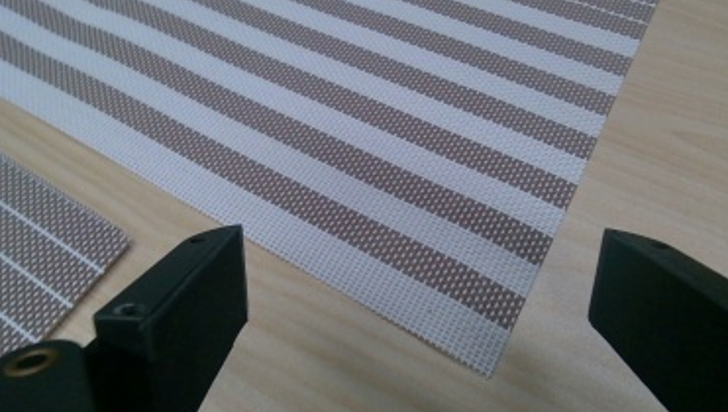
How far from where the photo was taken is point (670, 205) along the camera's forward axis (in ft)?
0.456

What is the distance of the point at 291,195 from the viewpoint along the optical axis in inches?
5.89

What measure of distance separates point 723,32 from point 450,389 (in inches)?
7.42

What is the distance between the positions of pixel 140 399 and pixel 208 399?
64mm

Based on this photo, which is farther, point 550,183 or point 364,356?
point 550,183

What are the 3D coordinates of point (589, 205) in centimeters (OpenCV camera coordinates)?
(7.6, 0.0, 14.1)

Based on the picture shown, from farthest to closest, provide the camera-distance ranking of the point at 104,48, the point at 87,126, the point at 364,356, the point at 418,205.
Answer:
the point at 104,48, the point at 87,126, the point at 418,205, the point at 364,356

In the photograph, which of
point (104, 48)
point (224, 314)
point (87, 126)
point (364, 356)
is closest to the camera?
point (224, 314)

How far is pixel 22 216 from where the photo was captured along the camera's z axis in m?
0.150

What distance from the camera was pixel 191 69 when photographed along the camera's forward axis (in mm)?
183

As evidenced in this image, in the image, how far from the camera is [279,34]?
0.190 m

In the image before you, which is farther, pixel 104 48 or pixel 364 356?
pixel 104 48

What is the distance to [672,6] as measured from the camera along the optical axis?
18.6 centimetres

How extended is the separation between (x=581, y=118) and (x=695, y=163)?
0.134 feet

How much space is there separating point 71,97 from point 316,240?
0.125m

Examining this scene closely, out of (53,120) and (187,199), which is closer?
(187,199)

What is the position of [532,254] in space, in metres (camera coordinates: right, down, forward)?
(0.054, 0.015, 0.134)

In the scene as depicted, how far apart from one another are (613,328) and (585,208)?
0.063 meters

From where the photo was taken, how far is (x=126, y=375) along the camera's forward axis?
0.061 metres

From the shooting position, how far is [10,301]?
13.5cm

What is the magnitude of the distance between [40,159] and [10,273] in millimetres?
48

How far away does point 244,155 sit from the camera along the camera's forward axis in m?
0.159

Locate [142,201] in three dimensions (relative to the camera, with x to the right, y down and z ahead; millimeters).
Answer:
(-78, -2, 152)
